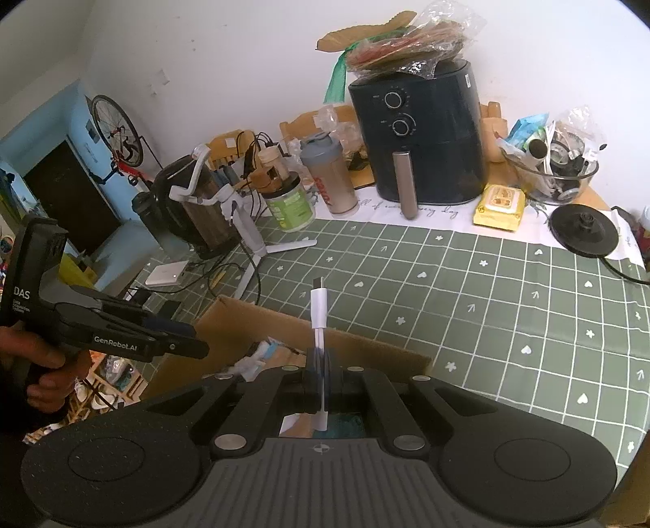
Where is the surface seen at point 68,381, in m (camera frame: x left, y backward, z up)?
(0.223, -0.191, -0.088)

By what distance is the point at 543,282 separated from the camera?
38.3 centimetres

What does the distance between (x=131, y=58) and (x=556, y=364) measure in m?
2.292

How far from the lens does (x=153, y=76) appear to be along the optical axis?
1272 mm

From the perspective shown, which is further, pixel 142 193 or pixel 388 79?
pixel 142 193

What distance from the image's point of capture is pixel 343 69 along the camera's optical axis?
1.410ft

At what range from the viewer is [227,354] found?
370 mm

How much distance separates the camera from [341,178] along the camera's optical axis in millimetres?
630

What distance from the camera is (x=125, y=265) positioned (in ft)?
9.574

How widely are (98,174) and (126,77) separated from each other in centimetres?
261.1

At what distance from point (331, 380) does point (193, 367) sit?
288 mm

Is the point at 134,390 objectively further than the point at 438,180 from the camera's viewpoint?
Yes

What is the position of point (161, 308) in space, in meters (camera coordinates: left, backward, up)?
(0.396, -0.689, -0.063)

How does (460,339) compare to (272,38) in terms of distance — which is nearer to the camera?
(460,339)

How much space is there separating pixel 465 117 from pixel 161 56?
158.3cm

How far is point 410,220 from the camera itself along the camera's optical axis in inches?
23.61

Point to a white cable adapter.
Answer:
[318, 313]

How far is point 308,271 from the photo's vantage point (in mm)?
602
